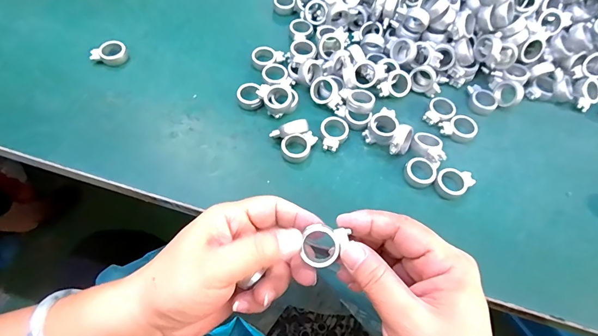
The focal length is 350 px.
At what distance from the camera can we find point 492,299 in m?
0.262

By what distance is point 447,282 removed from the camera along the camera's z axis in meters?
0.187

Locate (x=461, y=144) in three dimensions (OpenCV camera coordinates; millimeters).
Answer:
(152, -22, 325)

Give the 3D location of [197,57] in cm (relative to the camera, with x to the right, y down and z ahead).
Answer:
(-10.6, -11.5, 36.5)

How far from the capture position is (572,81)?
354mm

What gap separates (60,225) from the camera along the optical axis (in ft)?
3.247

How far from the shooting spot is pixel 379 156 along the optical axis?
1.035 ft

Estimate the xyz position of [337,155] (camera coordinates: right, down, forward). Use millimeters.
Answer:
(35, -11, 313)

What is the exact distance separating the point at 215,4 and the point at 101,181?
0.250 m

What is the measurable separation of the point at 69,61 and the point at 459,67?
0.385m

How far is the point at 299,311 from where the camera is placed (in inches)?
33.05

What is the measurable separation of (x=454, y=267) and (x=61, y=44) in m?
0.404

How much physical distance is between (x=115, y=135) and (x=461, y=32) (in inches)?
13.34

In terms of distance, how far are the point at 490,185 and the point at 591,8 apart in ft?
0.787

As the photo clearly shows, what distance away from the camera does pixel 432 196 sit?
11.75 inches

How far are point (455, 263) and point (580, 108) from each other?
27.8 cm

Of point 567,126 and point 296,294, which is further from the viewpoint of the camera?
point 296,294

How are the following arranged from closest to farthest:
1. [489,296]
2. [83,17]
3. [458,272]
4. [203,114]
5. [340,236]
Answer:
1. [458,272]
2. [340,236]
3. [489,296]
4. [203,114]
5. [83,17]

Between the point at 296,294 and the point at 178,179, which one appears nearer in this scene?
the point at 178,179

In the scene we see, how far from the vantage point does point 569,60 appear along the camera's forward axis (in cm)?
35.3

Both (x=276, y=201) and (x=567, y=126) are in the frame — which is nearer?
(x=276, y=201)

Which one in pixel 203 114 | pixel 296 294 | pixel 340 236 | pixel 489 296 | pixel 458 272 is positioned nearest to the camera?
pixel 458 272

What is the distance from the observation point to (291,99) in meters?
0.321
